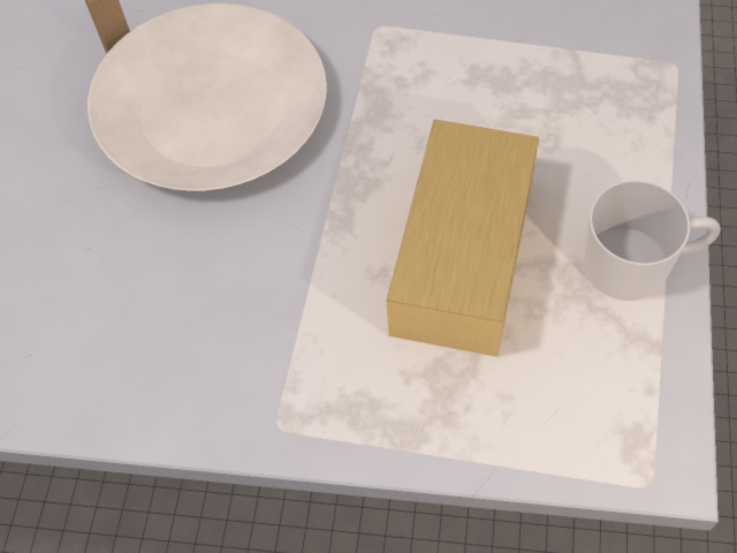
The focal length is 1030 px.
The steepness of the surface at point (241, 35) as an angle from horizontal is 29 degrees.
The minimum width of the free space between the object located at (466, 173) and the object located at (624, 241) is 55 millimeters.
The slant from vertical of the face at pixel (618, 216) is 4 degrees.
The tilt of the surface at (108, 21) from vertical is 0 degrees.
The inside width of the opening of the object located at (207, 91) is 223 millimeters.
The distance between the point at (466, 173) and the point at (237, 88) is 274 millimeters.
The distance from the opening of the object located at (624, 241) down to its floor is 69 millimeters.
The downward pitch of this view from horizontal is 61 degrees.
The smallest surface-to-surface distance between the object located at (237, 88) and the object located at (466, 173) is 111 millimeters.
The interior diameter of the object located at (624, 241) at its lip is 80 millimeters.
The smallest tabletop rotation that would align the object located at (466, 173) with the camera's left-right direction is 76 degrees.
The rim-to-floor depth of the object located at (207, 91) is 26 millimeters.
